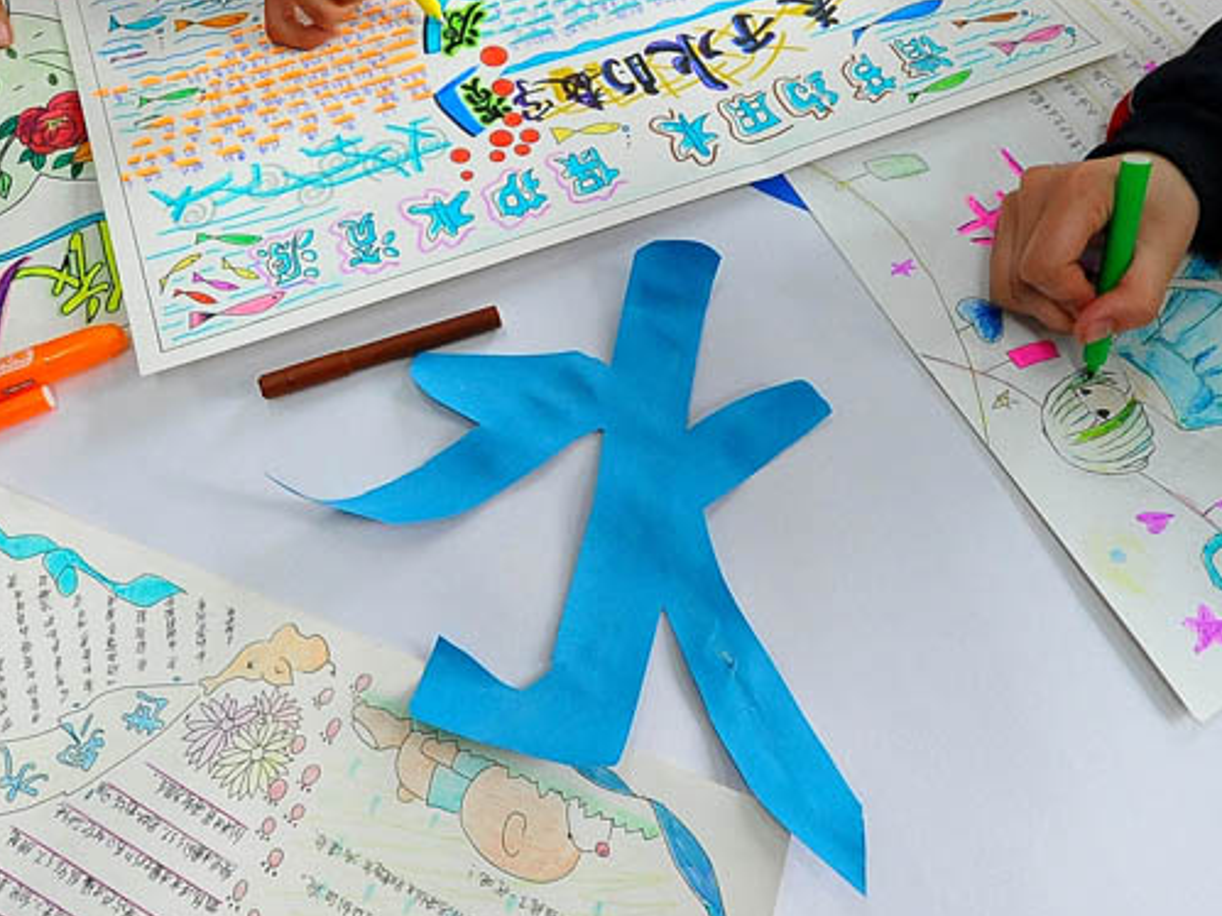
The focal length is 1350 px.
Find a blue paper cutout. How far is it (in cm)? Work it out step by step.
Location: (630, 549)
Edge pixels: (562, 353), (860, 887)
Size in pixels = √((860 − 562)² + (887 − 353)²) = 612 px
Physical size ≈ 23.1 cm
Distance from the camera = focal length × physical size ÷ size in pixels = 1350 × 23.1 ÷ 612 = 51.0 cm
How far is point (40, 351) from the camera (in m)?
0.547
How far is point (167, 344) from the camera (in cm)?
55.0
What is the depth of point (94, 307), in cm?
56.6
